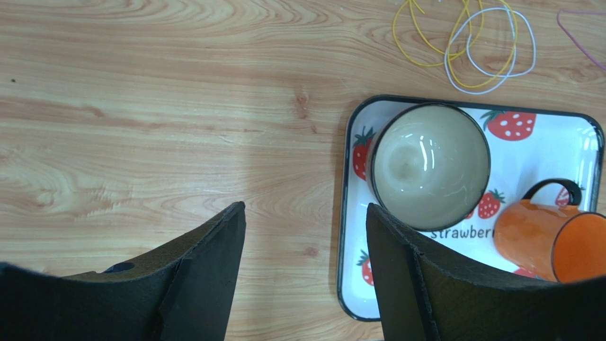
Say the white strawberry tray at 546,143 is blown rightward. Does it drift toward the middle or the edge of the image?
Answer: the edge
With x growing to the right, is centre_x minus the white strawberry tray at 546,143's x greater than zero?
Answer: no
